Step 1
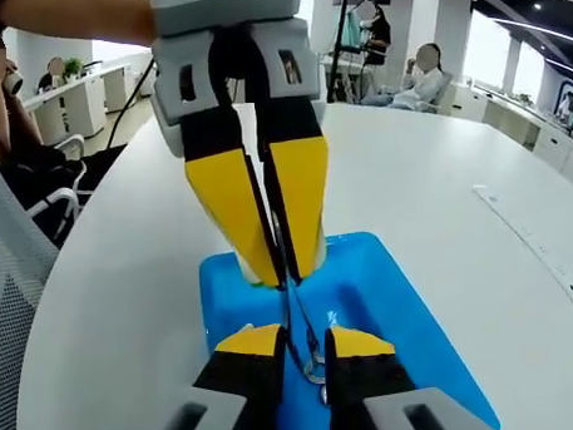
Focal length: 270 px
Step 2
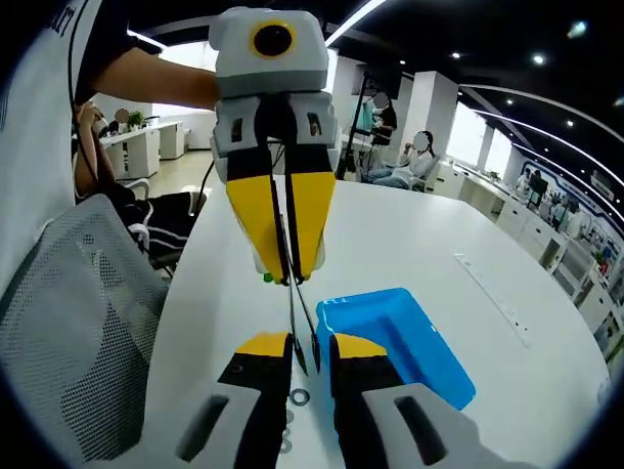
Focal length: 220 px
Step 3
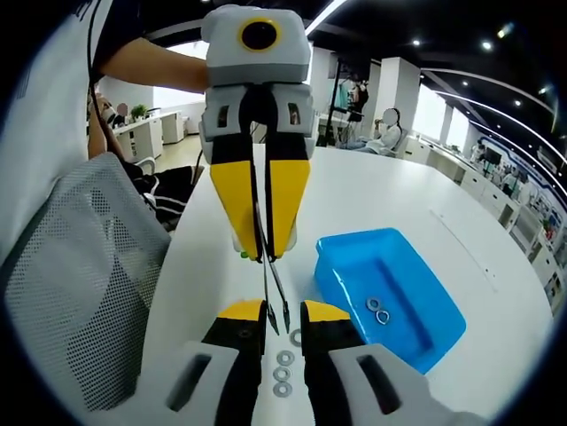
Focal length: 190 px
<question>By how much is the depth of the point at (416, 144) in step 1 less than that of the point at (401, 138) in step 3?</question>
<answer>130.6 cm.</answer>
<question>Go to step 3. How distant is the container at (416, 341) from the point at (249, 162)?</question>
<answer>23.9 cm.</answer>
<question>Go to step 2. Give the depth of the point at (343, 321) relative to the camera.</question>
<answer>23.6 cm.</answer>
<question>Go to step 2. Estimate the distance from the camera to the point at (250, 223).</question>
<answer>8.8 cm.</answer>
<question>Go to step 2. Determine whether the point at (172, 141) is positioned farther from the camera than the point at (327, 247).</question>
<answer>Yep.</answer>
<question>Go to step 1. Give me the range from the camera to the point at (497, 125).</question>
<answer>210.7 cm.</answer>
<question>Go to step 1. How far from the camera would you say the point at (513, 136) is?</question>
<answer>205.9 cm.</answer>
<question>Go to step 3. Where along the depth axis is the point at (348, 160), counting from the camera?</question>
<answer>60.8 cm.</answer>
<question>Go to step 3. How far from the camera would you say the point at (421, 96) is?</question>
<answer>296.9 cm.</answer>
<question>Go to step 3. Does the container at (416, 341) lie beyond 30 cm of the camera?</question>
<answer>Nope.</answer>
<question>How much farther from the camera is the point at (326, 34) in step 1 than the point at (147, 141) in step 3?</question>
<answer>97.6 cm.</answer>
